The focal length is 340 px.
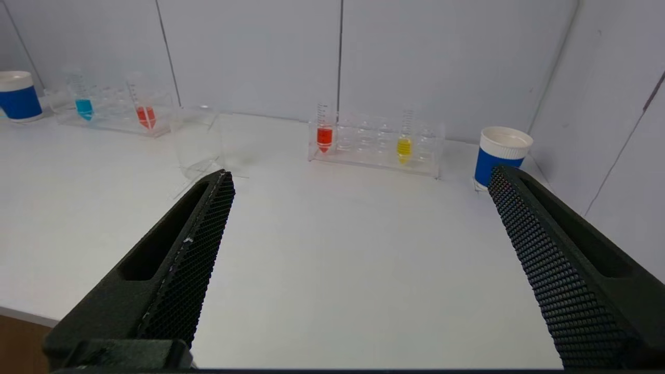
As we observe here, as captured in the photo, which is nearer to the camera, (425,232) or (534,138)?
(425,232)

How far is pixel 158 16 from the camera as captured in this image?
72.3cm

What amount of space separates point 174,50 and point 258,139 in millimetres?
303

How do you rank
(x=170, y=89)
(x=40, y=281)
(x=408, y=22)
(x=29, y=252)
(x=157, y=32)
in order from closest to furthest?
(x=40, y=281) < (x=29, y=252) < (x=408, y=22) < (x=157, y=32) < (x=170, y=89)

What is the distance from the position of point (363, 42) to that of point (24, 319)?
0.652 metres

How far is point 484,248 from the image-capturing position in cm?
44.9

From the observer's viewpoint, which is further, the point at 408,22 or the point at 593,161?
the point at 408,22

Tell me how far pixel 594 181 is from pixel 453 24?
35.7 cm

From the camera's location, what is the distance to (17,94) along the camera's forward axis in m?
0.697

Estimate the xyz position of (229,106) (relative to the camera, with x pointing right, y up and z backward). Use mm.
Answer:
(-251, 204, -806)

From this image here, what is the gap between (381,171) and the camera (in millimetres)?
605

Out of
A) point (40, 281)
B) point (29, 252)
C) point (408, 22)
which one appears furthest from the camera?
point (408, 22)

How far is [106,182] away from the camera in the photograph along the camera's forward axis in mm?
545

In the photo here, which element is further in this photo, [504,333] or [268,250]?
[268,250]

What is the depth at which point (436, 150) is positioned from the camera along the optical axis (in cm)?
61.7

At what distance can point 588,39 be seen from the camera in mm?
522

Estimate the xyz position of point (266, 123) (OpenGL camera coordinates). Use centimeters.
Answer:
(-15.6, 15.3, -76.5)

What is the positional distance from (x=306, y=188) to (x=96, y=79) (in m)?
0.691

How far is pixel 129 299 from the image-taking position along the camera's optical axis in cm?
7.1

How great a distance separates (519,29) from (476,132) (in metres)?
0.203

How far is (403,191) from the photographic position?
1.823ft

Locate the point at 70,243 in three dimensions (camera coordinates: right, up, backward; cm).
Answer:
(-33.7, -6.7, -42.8)

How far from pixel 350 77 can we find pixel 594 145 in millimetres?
443
